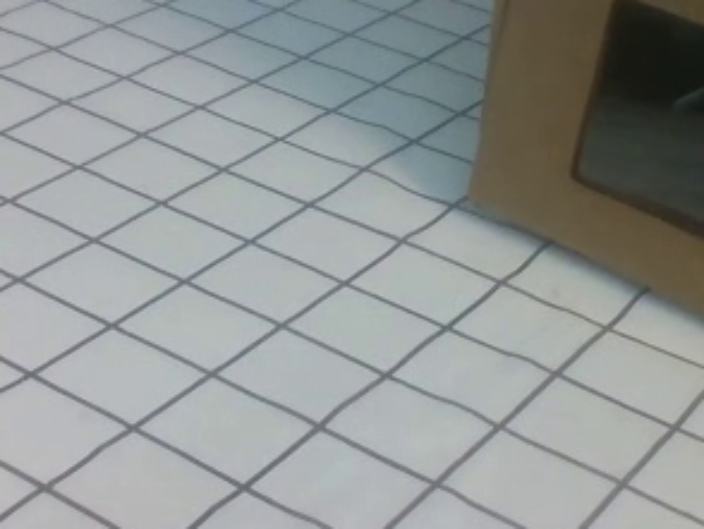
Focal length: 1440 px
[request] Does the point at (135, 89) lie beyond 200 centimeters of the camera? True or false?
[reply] false
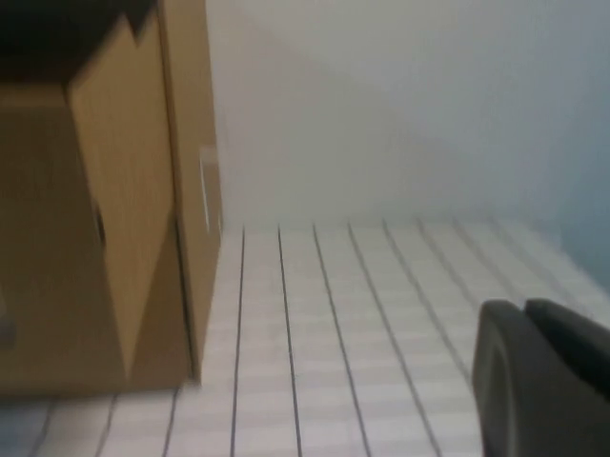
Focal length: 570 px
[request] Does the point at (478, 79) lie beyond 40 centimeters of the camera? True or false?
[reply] true
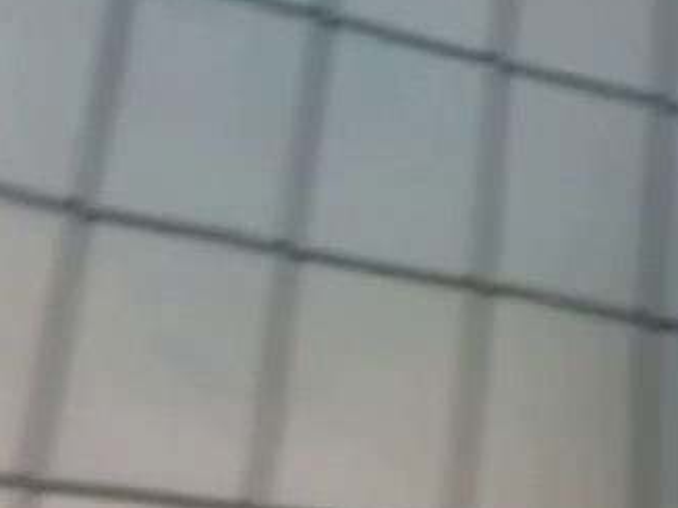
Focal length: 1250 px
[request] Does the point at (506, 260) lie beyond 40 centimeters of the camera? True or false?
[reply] false
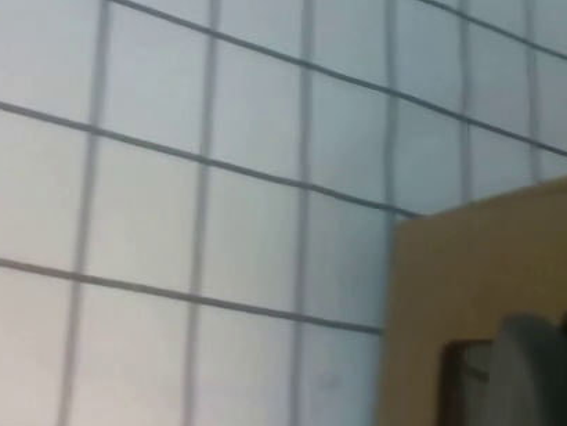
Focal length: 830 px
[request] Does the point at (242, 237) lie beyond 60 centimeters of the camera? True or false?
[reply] false
